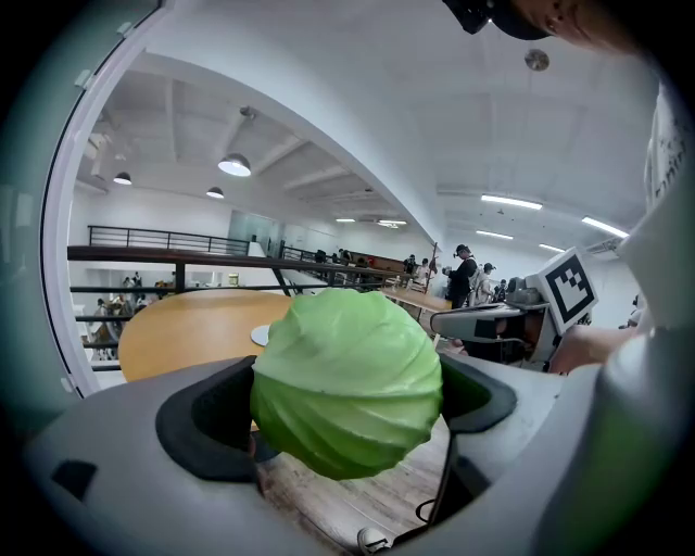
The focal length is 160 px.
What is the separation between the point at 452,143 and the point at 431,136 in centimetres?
42.9

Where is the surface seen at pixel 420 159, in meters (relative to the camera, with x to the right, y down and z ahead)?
(1.460, -2.375, 2.738)

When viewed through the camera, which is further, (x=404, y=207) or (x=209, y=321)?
(x=404, y=207)

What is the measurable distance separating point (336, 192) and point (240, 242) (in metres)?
4.190

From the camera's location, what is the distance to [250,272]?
526.7 centimetres

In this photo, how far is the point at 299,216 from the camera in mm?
7287

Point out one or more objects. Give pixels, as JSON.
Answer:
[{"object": "green cabbage", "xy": [348, 381]}]

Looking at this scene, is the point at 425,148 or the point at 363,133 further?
the point at 425,148

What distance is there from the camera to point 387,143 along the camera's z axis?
6.266 ft

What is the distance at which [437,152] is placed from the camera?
8.748 feet

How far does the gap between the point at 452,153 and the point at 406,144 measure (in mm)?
1183

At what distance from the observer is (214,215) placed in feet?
15.242

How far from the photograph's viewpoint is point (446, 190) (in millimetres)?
3824

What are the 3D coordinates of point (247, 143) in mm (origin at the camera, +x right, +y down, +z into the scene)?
(-2770, -3638, 3327)

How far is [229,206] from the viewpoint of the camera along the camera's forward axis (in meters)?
5.009

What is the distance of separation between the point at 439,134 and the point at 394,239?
4.700 m

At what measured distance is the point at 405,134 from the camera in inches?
84.15

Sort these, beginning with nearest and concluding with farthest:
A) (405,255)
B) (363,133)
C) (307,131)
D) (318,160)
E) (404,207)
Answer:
(307,131)
(363,133)
(404,207)
(318,160)
(405,255)
